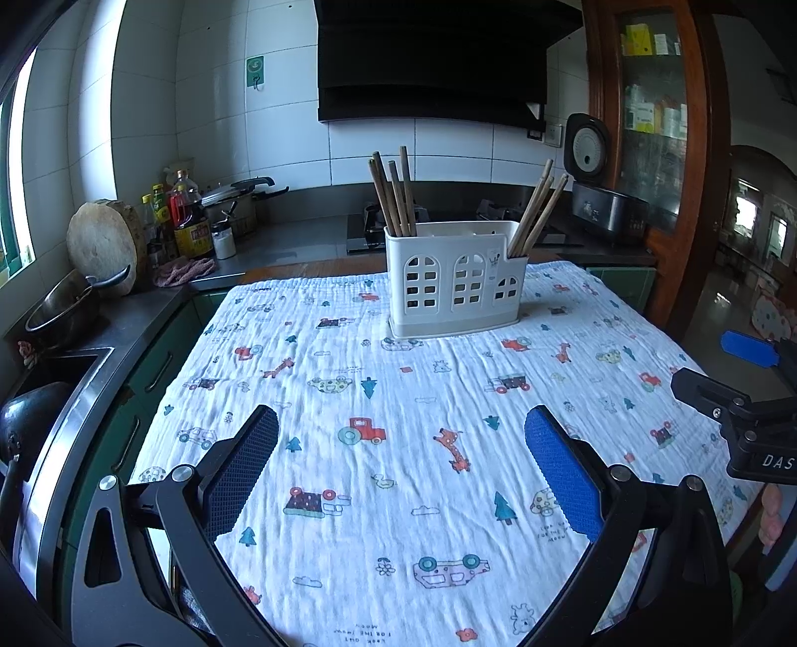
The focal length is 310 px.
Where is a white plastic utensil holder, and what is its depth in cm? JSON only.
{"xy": [455, 281], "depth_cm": 38.2}
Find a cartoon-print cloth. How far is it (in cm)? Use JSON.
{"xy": [402, 515], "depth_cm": 21.0}
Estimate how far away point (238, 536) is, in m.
0.179
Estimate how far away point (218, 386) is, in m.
0.326
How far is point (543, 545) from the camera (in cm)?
17.4
